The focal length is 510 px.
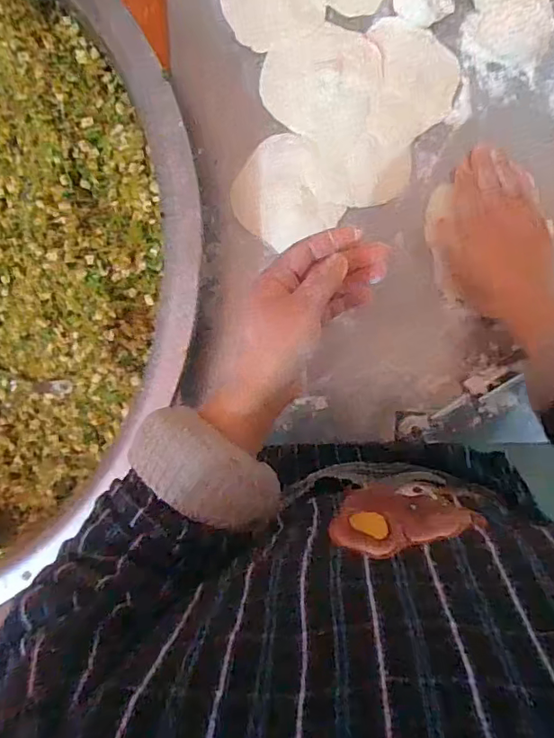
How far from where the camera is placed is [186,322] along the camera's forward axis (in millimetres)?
443

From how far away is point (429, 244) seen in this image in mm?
490

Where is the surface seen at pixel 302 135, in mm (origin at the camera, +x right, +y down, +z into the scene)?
(24, -224, 480)

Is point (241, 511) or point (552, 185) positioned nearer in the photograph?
point (241, 511)

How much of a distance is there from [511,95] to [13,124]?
535 millimetres

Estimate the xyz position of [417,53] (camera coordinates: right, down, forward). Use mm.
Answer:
(132, -297, 474)

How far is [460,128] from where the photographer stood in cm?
48.1

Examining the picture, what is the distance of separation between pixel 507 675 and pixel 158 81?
466mm

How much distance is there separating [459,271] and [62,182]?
0.402m

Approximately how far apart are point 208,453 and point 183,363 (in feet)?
0.467

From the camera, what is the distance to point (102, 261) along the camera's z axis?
1.707 feet

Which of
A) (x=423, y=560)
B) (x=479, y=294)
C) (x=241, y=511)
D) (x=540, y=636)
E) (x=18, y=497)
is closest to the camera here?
(x=540, y=636)

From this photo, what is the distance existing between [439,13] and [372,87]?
0.087 m

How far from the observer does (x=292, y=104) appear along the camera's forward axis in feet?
1.570

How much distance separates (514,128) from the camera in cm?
48.0

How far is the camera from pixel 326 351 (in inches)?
19.74

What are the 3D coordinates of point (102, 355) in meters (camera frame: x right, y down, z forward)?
(-0.179, -0.014, 0.512)

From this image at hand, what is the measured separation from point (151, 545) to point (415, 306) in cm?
32.5

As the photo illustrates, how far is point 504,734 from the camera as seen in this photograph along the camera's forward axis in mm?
155

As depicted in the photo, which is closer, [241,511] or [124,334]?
[241,511]

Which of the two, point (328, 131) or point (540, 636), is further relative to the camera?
point (328, 131)

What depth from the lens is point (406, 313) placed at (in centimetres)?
49.7

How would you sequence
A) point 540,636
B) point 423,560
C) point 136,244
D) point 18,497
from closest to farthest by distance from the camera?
point 540,636 < point 423,560 < point 136,244 < point 18,497
